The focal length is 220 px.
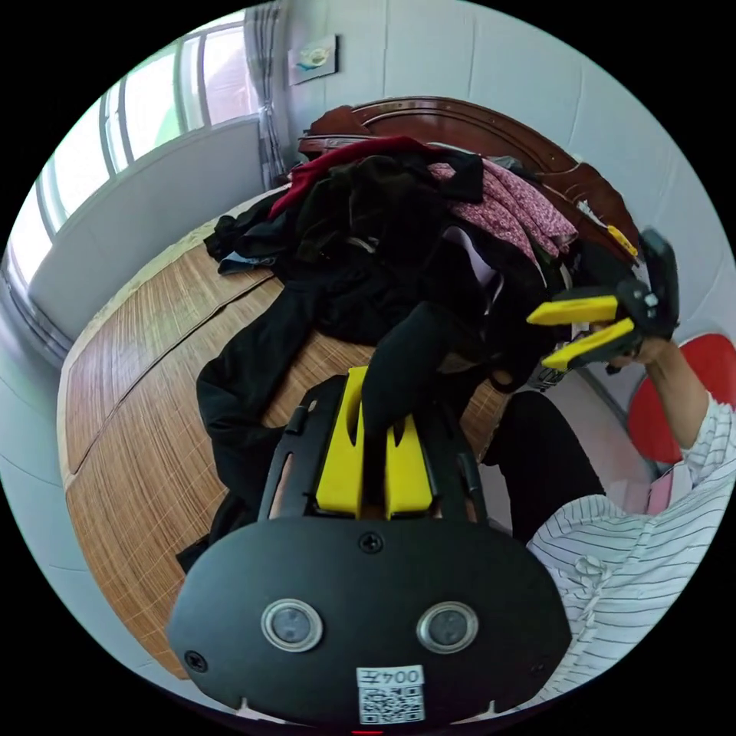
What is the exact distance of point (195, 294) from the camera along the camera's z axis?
2.174ft

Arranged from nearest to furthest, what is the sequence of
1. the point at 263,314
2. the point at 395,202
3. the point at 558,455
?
the point at 558,455 < the point at 395,202 < the point at 263,314

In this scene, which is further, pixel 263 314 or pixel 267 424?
pixel 263 314

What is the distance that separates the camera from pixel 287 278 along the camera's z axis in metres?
0.677

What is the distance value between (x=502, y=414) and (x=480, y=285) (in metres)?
0.340

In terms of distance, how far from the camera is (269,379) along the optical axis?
0.504 m

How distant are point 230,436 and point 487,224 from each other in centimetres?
91.7

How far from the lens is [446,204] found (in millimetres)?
554

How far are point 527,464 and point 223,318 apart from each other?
991mm

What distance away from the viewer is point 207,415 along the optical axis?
361mm

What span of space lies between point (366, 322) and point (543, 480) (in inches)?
24.02

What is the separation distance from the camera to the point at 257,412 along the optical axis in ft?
1.535

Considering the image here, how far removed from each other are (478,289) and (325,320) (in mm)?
410

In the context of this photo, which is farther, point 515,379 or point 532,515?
point 515,379

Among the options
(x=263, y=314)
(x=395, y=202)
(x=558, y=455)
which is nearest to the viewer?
(x=558, y=455)

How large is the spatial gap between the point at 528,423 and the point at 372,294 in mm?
556

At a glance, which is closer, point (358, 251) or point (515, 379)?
point (515, 379)

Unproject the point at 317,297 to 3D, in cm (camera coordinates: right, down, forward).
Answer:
(-16.6, -22.6, 60.7)

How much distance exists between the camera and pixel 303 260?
0.684 meters

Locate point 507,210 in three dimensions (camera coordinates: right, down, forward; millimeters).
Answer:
(476, -576, 539)

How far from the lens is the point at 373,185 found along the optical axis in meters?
0.442

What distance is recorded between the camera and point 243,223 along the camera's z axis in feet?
2.307

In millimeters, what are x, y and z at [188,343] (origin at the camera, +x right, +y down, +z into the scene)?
(-610, -103, 560)
